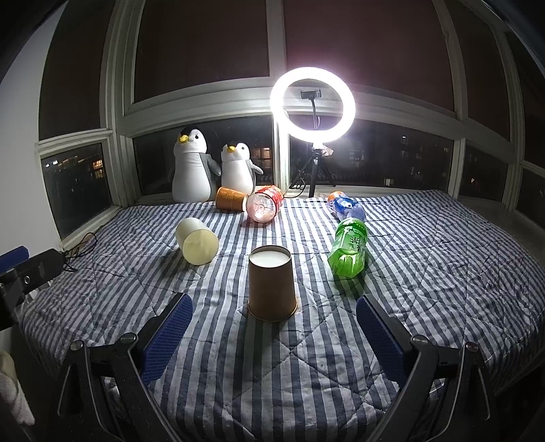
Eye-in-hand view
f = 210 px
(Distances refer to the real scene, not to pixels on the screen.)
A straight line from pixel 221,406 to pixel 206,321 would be 5.1 inches long.
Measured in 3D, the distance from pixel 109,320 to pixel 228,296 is 8.5 inches.
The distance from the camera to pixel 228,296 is 12.5 inches.
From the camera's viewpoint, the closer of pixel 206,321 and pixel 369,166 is pixel 206,321.
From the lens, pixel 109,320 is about 9.6 inches away.
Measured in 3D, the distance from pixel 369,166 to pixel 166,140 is 34.8 inches.
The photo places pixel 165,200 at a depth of 32.6 inches.
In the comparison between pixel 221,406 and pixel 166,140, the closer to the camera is pixel 221,406.
